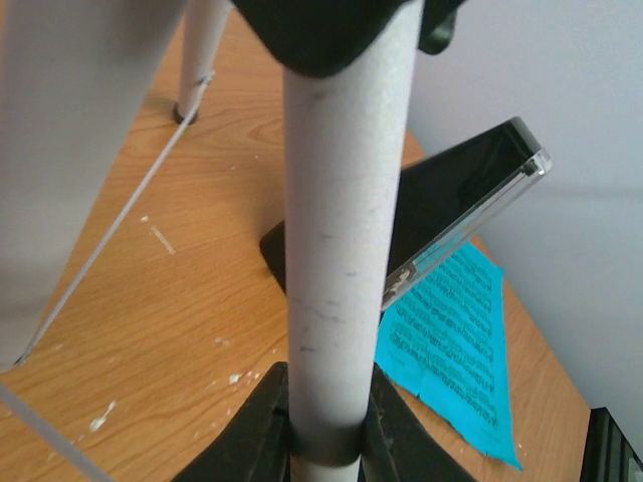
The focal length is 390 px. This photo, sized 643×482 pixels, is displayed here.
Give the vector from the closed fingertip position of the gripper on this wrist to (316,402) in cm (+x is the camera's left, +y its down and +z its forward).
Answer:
(0.2, -1.0, -3.3)

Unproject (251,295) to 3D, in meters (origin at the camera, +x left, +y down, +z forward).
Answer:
(0.050, 0.040, 0.296)

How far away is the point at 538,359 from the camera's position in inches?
21.52

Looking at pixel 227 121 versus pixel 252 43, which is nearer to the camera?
pixel 227 121

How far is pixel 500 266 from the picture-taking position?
0.65 m

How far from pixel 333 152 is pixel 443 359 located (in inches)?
16.06

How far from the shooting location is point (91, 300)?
224mm

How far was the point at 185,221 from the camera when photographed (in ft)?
0.95

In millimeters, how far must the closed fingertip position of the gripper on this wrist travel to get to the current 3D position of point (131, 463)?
162

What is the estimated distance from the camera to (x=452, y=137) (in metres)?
0.65

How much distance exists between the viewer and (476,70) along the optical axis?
0.61 metres

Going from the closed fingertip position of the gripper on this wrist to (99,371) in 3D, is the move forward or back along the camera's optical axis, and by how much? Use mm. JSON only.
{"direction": "forward", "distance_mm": 114}

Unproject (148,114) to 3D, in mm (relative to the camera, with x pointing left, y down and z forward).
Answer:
(137, -103, 315)

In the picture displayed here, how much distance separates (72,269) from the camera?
8.85 inches

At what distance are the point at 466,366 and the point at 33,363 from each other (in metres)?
0.39

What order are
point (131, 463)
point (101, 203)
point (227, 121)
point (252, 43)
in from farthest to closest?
point (252, 43)
point (227, 121)
point (101, 203)
point (131, 463)

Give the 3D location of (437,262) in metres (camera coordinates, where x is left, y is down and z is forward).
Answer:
(-0.080, 0.014, 0.264)

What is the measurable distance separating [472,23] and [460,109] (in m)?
0.13

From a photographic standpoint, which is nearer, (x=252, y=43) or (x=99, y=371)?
(x=99, y=371)

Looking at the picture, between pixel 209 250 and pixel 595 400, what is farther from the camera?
pixel 595 400

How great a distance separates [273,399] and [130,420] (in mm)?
177

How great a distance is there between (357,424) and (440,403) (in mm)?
343

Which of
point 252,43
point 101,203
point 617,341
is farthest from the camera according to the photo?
point 617,341

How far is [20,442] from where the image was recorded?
0.18 m

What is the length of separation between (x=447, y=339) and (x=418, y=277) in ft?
0.61

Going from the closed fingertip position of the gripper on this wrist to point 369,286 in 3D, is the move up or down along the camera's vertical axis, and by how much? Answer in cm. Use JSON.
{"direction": "up", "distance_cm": 2.9}

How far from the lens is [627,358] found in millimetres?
570
